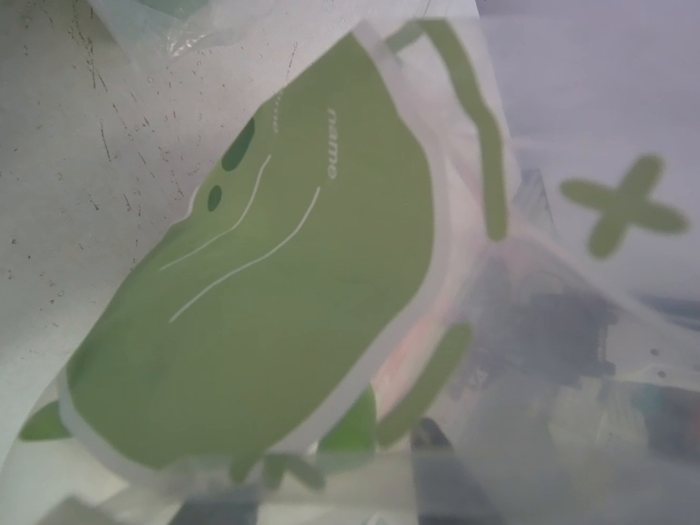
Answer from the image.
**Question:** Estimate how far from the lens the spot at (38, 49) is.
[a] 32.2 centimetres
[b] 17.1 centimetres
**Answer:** [b] 17.1 centimetres

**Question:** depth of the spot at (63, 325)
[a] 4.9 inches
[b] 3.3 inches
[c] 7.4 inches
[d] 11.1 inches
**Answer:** [c] 7.4 inches

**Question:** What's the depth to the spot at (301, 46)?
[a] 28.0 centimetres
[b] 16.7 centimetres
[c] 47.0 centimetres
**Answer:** [a] 28.0 centimetres

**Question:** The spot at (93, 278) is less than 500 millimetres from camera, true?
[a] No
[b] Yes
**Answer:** [b] Yes

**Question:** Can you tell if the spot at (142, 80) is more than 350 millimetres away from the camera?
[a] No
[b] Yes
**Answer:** [a] No

